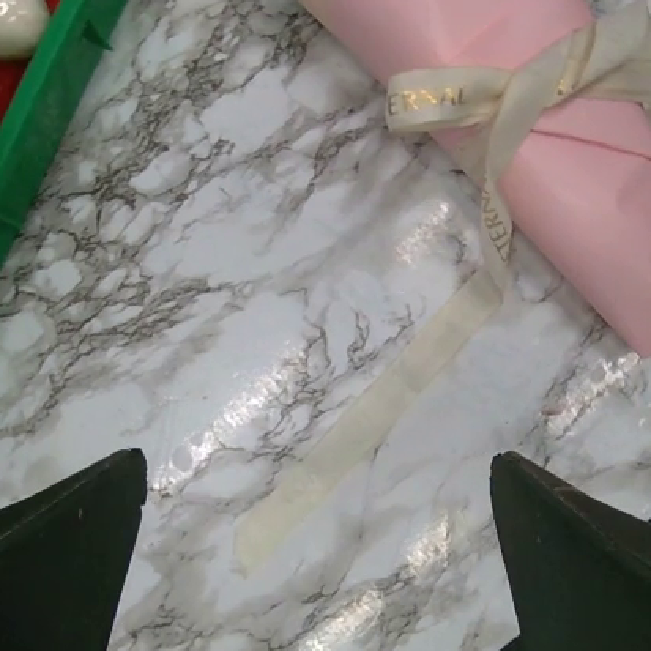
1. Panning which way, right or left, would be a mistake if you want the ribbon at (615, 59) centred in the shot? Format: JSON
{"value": "left"}
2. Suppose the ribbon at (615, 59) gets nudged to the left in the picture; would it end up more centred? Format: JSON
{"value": "yes"}
